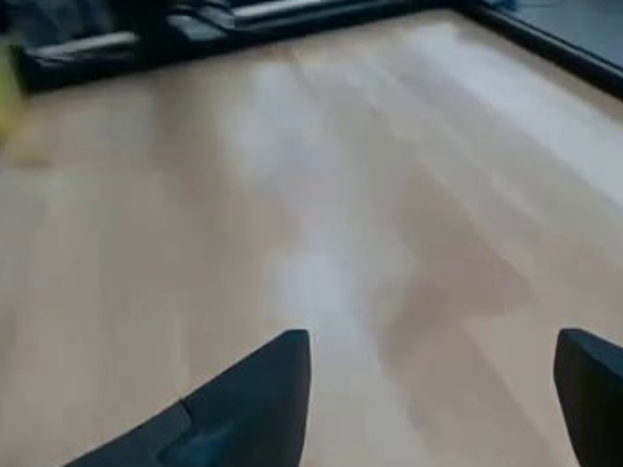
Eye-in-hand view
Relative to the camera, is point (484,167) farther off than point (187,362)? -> Yep
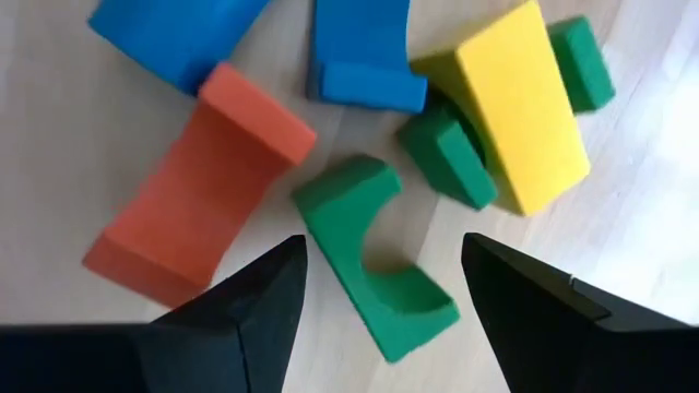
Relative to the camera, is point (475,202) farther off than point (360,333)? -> Nope
